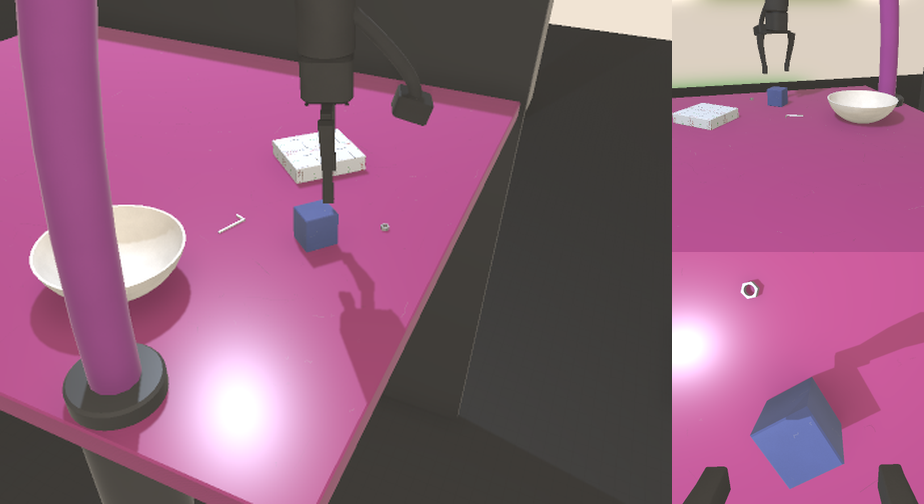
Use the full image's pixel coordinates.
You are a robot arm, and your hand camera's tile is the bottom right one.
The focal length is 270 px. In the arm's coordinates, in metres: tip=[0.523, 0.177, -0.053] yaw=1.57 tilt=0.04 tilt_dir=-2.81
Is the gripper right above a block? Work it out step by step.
Block: at (799, 434)
Where the gripper would land: (810, 425)
Error right in the image ≈ -0.006 m
Error up in the image ≈ -0.006 m
Image right, in the arm's axes = (cos(yaw), sin(yaw)) = (cos(1.57), sin(1.57)) = (0.001, 1.000)
Image up, in the arm's axes = (-sin(yaw), cos(yaw)) = (-1.000, 0.001)
Move = error right × image right + error up × image up = -0.006 × (0.001, 1.000) + (-0.006) × (-1.000, 0.001) = (0.006, -0.006) m
New position = tip + move = (0.523, 0.177) + (0.006, -0.006) = (0.529, 0.171) m
Distance to move = √(0.006² + (-0.006)²) = 0.008 m
Lined up (within 0.02 m)? 0.008 < 0.02, so yes
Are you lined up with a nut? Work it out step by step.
Nut: at (744, 291)
Where the gripper would land: (810, 425)
Error right in the image ≈ -0.042 m
Error up in the image ≈ 0.069 m
Image right, in the arm's axes = (cos(yaw), sin(yaw)) = (cos(1.57), sin(1.57)) = (0.001, 1.000)
Image up, in the arm's axes = (-sin(yaw), cos(yaw)) = (-1.000, 0.001)
Move = error right × image right + error up × image up = -0.042 × (0.001, 1.000) + 0.069 × (-1.000, 0.001) = (-0.069, -0.042) m
New position = tip + move = (0.523, 0.177) + (-0.069, -0.042) = (0.454, 0.135) m
Distance to move = √((-0.069)² + (-0.042)²) = 0.081 m
Lined up (within 0.02 m)? 0.081 ≥ 0.02, so no
